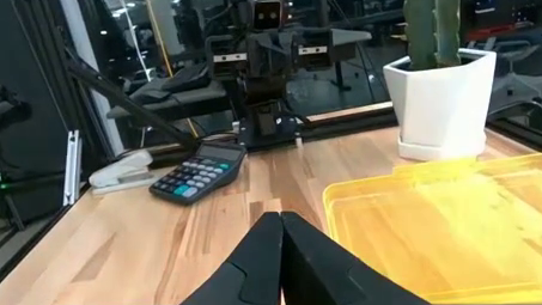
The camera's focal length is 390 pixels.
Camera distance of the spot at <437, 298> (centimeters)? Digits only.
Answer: 32
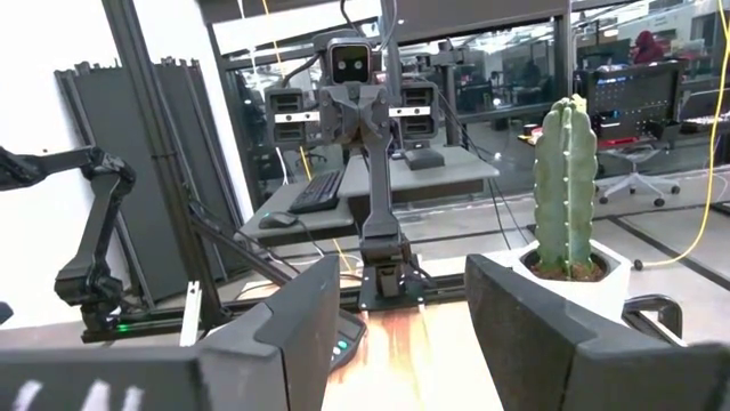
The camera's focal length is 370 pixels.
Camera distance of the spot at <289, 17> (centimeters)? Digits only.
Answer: 338
